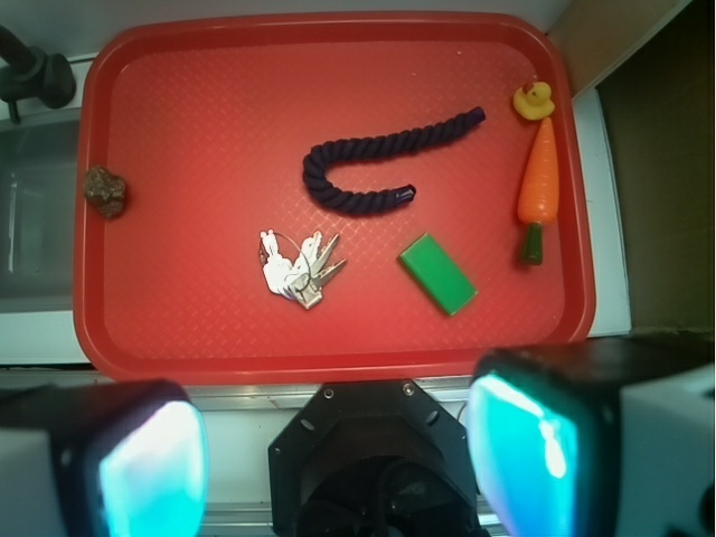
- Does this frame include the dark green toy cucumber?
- No.
- Where along the depth axis is point (238,166), counting from the camera?
- It's about 30.1 centimeters away.
- Find the keys. Give the pixel, then the depth in cm. Write can't see it for anything that's not in the picture.
- (300,270), 29.2 centimeters
- Locate the tray and estimate the distance from the camera (cm). Write can't see it for anything that's not in the picture.
- (203,337), 28.7 centimeters
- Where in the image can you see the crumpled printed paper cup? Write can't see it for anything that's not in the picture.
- can't see it
